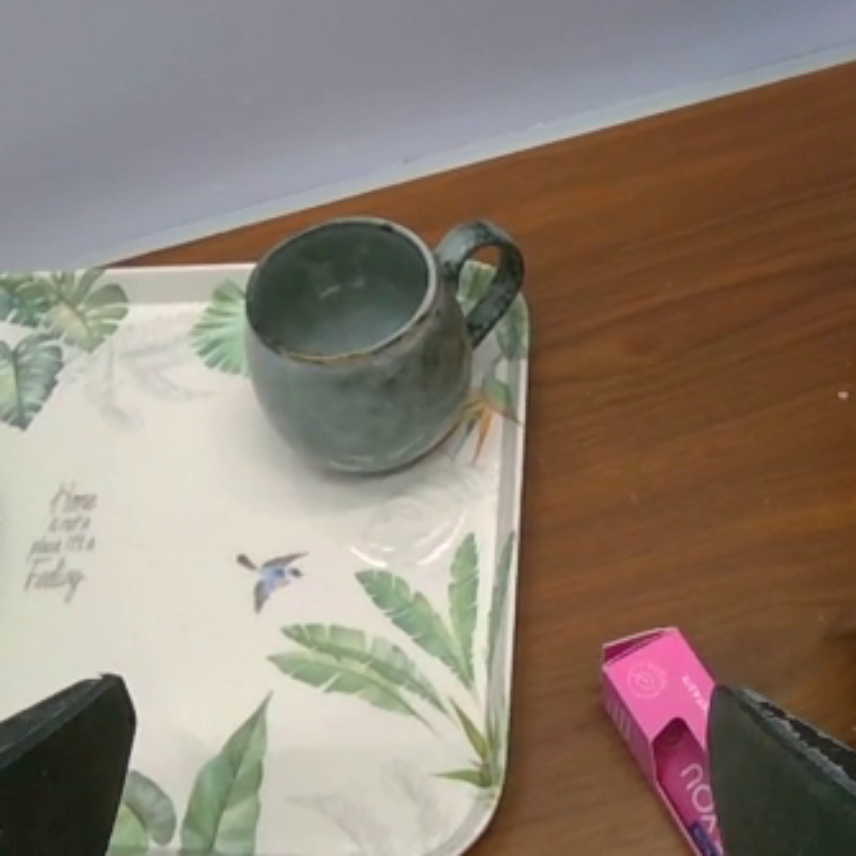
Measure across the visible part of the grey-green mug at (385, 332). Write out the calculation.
True span ≈ 10.5 cm
Edges: (385, 221), (385, 470)
Apparent span = 470 - 221 = 249 px
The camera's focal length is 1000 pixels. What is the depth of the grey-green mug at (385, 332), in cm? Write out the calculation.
Distance from the camera = focal length × true span / apparent span = 1000 × 10.5 / 249 = 42.2 cm
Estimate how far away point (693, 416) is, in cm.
46.5
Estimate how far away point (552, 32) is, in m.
0.544
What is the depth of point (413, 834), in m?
0.380
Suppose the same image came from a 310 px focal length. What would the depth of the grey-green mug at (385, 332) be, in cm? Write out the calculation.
Distance from the camera = focal length × true span / apparent span = 310 × 10.5 / 249 = 13.1 cm
